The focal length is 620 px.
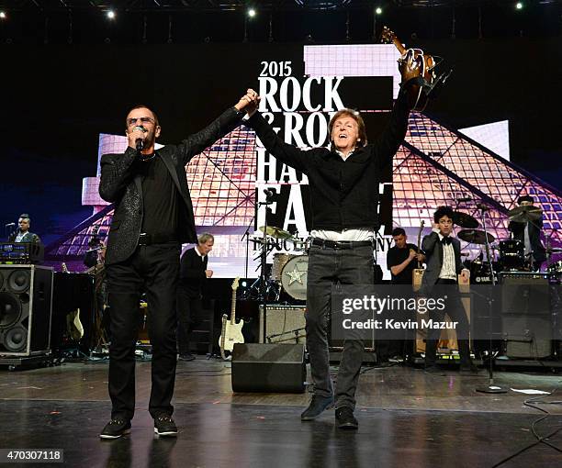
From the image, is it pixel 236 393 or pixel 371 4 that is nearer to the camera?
pixel 236 393

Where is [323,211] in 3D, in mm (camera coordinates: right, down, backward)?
(248, -131, -3588)

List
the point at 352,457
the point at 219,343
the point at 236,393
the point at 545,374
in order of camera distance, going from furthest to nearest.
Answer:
the point at 219,343, the point at 545,374, the point at 236,393, the point at 352,457

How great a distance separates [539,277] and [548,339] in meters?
0.79

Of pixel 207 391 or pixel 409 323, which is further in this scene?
pixel 409 323

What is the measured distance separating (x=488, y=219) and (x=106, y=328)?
620 cm

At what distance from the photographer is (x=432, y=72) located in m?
3.38

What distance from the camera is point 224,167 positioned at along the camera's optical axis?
1042 cm

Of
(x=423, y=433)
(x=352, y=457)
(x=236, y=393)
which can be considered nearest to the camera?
(x=352, y=457)

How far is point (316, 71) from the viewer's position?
399 inches

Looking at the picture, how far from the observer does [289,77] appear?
10.2 meters

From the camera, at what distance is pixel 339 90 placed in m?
10.1

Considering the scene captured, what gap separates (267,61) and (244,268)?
3.44 m

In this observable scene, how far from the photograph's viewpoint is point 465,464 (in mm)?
2408

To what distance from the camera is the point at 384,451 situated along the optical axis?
8.64 ft

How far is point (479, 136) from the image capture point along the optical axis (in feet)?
32.1

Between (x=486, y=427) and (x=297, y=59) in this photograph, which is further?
(x=297, y=59)

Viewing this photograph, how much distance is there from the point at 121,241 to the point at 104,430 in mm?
893

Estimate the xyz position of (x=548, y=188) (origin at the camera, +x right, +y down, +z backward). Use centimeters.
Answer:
(418, -71, -964)

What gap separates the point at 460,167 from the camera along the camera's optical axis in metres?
9.97

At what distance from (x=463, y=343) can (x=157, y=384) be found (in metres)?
5.42

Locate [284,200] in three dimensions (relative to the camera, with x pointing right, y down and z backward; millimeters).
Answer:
(52, -544, -10039)

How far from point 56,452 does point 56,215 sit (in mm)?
8354
